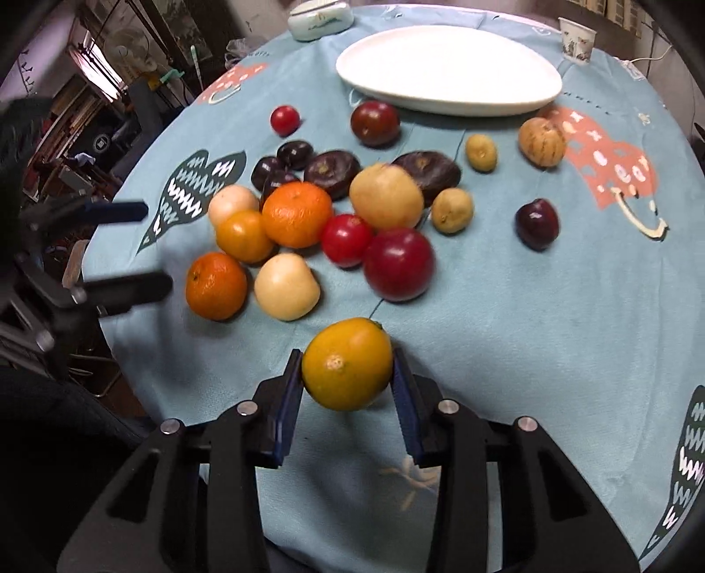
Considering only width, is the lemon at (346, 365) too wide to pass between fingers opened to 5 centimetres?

No.

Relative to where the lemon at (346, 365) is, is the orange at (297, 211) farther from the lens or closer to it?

farther

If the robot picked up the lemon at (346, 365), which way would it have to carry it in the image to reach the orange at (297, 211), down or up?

up

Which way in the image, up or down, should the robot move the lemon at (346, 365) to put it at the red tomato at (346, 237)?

up

